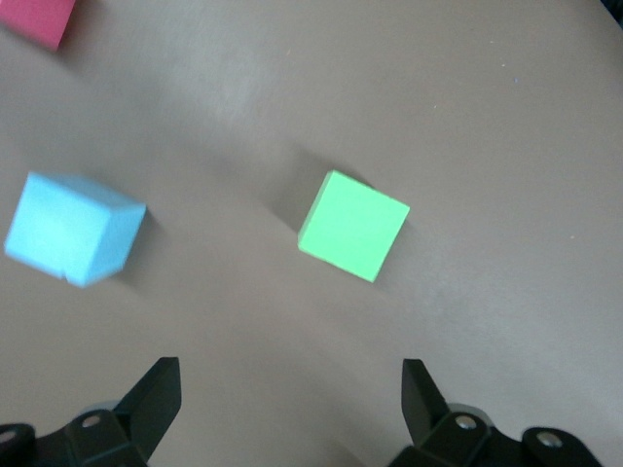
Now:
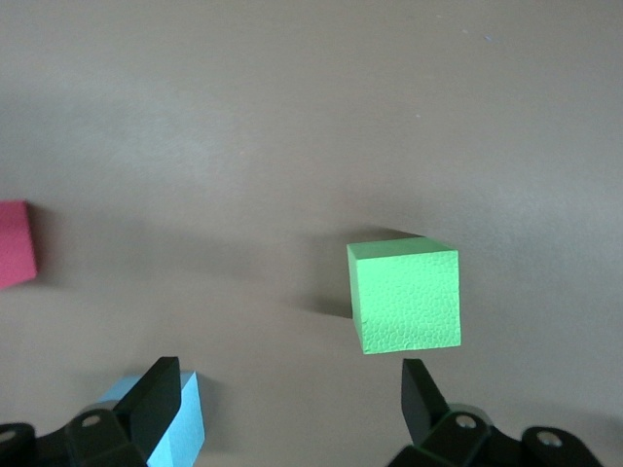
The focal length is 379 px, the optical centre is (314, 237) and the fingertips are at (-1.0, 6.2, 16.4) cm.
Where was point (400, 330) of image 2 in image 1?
[335, 245]
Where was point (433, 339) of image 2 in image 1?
[356, 265]
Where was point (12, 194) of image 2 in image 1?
out of view
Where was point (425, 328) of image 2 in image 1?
[355, 254]
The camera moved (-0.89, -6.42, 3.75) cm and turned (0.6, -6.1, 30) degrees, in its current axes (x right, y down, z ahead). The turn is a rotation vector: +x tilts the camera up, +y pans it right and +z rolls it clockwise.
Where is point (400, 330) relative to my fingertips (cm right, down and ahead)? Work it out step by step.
In image 1: (335, 245)
Lens distortion: small
With the camera's turn undone = (335, 245) rotated by (-0.6, 6.1, -30) degrees = (376, 227)
Disparity in y = 227 − 330 = -103 px
Pixels from centre = 227 − 237 = -10 px
Depth = (focal length × move down − pixels from centre × move ahead) ÷ disparity = (379 × (-6.42) − (-10) × 3.75) ÷ (-103) = (-2433.18 − (-37.5)) ÷ (-103) = -2395.68 ÷ (-103) = 23.3 cm
Right of the camera = (x − centre x) × depth ÷ focal length = (400 − 314) × 23.3 ÷ 379 = 5.3 cm
Down from the camera = (y − centre y) × depth ÷ focal length = (330 − 237) × 23.3 ÷ 379 = 5.7 cm
Offset = (right, down, depth) − fingertips = (5.3, 5.7, 23.3) − (-1.0, 6.2, 16.4) = (6.3, -0.5, 6.9) cm
Between the fingers? no
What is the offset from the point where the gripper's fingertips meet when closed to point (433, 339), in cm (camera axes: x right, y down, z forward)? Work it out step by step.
In image 1: (356, 265)
Lens distortion: small
With the camera's turn undone = (356, 265) rotated by (-0.6, 6.1, -30) degrees = (405, 234)
Disparity in y = 234 − 339 = -105 px
Pixels from centre = 234 − 237 = -3 px
Depth = (focal length × move down − pixels from centre × move ahead) ÷ disparity = (379 × (-6.42) − (-3) × 3.75) ÷ (-105) = (-2433.18 − (-11.25)) ÷ (-105) = -2421.93 ÷ (-105) = 23.1 cm
Right of the camera = (x − centre x) × depth ÷ focal length = (433 − 314) × 23.1 ÷ 379 = 7.3 cm
Down from the camera = (y − centre y) × depth ÷ focal length = (339 − 237) × 23.1 ÷ 379 = 6.2 cm
Offset = (right, down, depth) − fingertips = (7.3, 6.2, 23.1) − (-1.0, 6.2, 16.4) = (8.3, 0.0, 6.7) cm
Between the fingers? no
